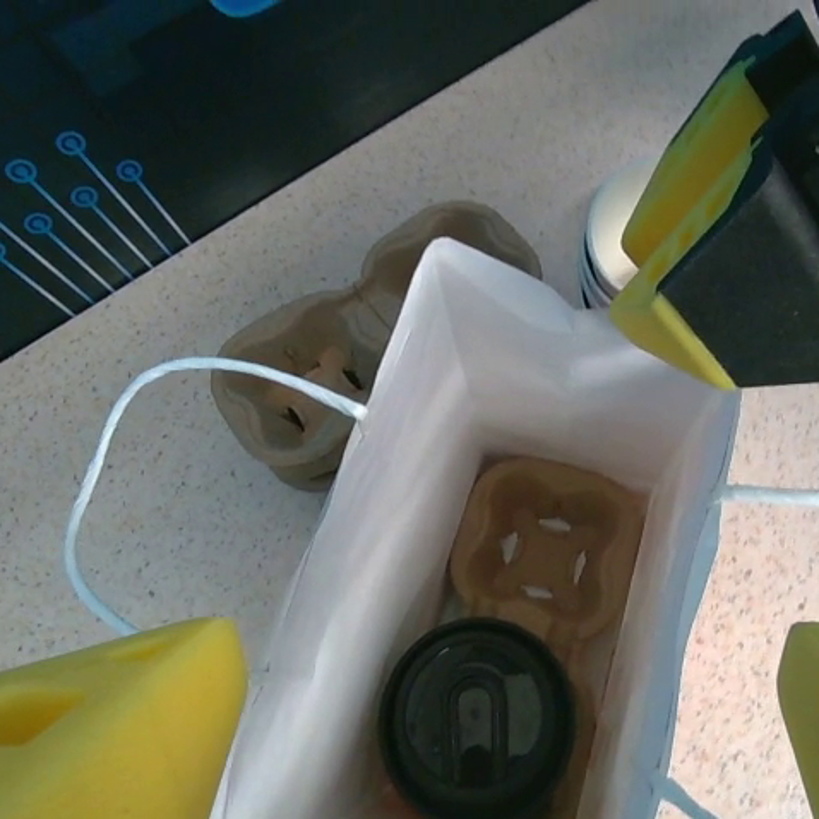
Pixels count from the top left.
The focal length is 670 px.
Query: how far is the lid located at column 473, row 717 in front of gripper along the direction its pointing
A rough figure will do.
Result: 5 inches or so.
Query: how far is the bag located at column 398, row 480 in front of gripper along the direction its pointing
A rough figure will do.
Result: 6 inches or so.
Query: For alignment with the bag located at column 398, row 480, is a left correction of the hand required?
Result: yes
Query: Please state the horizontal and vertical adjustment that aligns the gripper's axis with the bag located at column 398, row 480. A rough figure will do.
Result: Go 2 inches left and 3 inches down.
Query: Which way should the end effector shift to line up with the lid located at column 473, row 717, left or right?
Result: Looks like left.
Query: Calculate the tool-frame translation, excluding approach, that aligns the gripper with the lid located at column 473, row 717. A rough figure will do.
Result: The gripper should go 1 inch left and 7 inches down.
